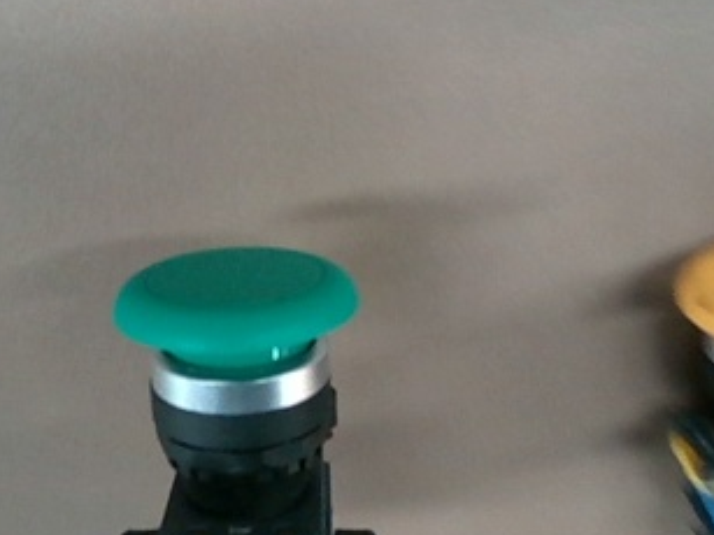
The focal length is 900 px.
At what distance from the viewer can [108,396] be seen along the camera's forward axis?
0.203 m

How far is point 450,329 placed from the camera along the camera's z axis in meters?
0.199

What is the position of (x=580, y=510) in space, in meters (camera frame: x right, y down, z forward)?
(0.053, 0.058, 0.219)

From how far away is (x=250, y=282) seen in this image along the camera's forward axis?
14.9 cm

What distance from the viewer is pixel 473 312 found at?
198 millimetres

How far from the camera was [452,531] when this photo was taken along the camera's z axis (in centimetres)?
22.1

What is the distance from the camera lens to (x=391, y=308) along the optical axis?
19.7cm

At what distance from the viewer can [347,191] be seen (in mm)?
186

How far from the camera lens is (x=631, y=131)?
0.184 metres

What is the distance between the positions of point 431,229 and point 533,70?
1.50 inches

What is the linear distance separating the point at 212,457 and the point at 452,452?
0.088 metres

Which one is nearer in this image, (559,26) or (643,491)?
(559,26)

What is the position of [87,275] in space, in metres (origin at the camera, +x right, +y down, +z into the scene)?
(-0.058, 0.002, 0.192)

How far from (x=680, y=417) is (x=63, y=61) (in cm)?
15.2

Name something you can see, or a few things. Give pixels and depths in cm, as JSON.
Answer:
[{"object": "green-capped button", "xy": [238, 373], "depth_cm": 13.6}]

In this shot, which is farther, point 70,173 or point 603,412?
point 603,412

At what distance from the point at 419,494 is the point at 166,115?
0.349 ft

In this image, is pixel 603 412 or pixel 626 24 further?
pixel 603 412
